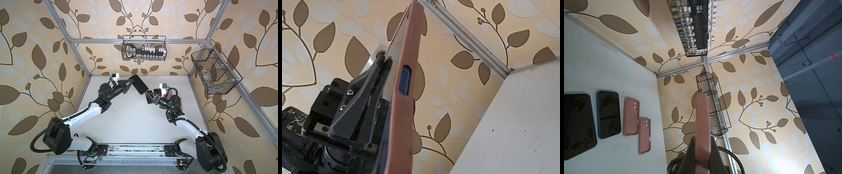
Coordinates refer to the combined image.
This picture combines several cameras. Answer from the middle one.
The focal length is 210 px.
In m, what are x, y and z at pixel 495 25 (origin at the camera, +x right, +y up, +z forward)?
(0.252, 0.188, 0.728)

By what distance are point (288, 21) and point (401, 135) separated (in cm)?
80.8

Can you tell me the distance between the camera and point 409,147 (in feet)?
0.28

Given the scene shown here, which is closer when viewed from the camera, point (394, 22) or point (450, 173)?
point (450, 173)

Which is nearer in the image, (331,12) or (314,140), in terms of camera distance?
(314,140)

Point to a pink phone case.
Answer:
(406,109)

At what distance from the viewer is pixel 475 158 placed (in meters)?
0.64

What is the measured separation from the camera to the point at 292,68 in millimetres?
722

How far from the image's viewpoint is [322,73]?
2.435ft

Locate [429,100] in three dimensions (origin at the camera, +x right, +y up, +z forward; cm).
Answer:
(3.8, -5.2, 81.9)

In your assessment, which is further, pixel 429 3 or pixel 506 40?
pixel 429 3

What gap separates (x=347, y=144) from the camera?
21.2 cm

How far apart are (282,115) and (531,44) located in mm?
688

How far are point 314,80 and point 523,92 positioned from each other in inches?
26.80

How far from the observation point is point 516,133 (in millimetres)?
552

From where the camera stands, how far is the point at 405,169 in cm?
7.9

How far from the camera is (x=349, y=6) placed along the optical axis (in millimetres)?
792
